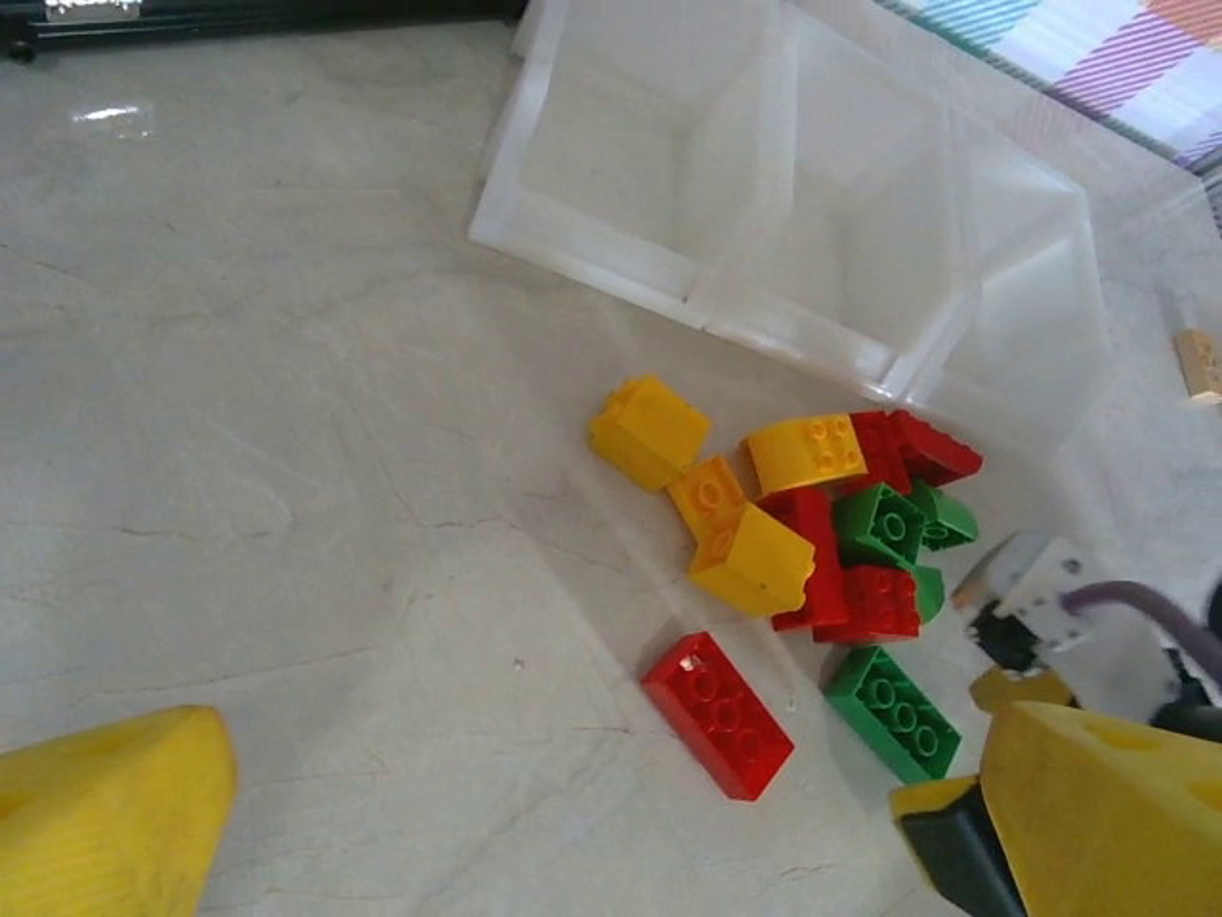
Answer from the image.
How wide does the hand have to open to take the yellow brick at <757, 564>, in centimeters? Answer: 4.8 cm
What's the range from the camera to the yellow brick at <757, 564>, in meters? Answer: 0.314 m
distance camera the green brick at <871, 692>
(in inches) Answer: 13.7 in
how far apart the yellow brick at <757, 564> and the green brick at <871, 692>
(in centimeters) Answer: 9.6 cm
